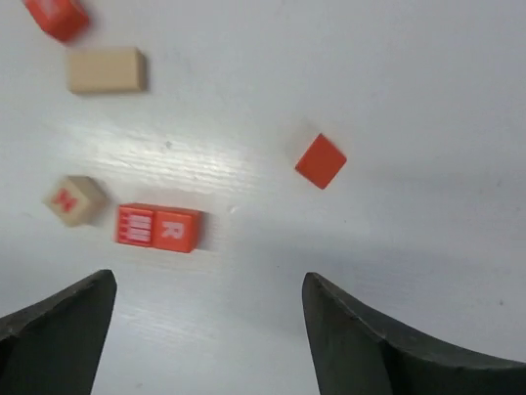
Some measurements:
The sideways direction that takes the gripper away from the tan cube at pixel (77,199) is right.
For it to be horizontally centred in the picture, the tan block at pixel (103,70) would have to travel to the right.
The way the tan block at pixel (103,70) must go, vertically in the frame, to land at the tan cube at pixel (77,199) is down.
